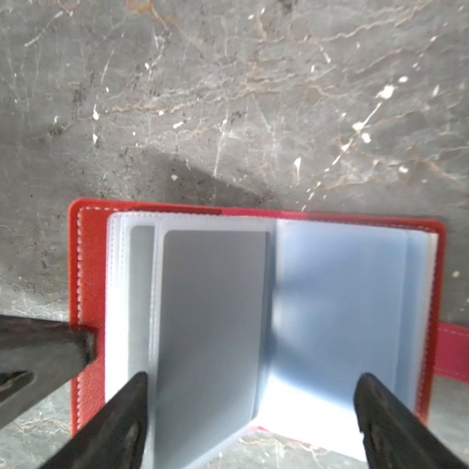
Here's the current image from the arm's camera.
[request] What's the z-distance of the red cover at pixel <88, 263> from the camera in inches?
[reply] 3.7 inches.
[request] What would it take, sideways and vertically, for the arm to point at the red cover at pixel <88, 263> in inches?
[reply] Left: 2.3 inches; up: 1.4 inches.
